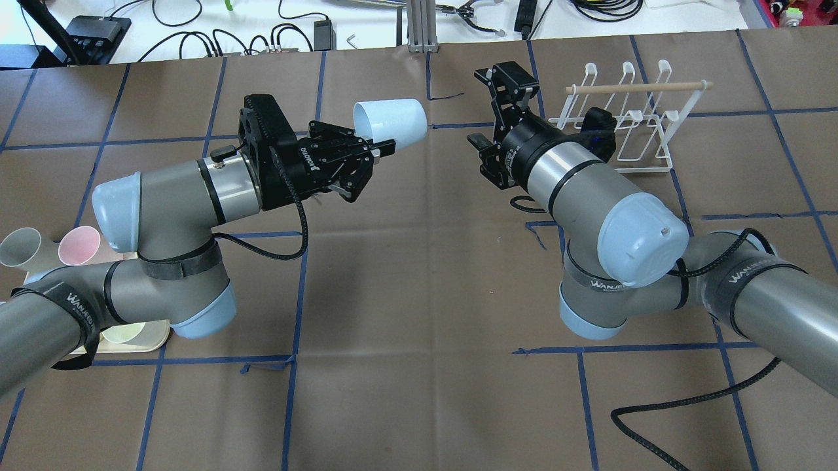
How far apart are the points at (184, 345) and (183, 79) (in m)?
0.647
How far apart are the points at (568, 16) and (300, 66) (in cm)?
70.7
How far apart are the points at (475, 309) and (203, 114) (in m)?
0.750
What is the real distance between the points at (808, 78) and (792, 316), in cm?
91.7
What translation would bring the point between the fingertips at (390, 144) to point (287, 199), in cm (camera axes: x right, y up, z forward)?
-11.4, -7.9, -7.7
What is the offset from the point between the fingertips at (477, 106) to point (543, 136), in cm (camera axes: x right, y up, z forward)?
5.3, -7.0, -13.5
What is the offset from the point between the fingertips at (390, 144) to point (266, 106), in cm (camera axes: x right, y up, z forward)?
-12.1, 1.6, -12.6
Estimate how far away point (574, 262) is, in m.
0.463
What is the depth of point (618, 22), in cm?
118.1
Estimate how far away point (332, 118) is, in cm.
100.5
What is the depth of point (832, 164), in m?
0.901
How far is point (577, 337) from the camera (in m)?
0.786
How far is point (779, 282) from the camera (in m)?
0.395
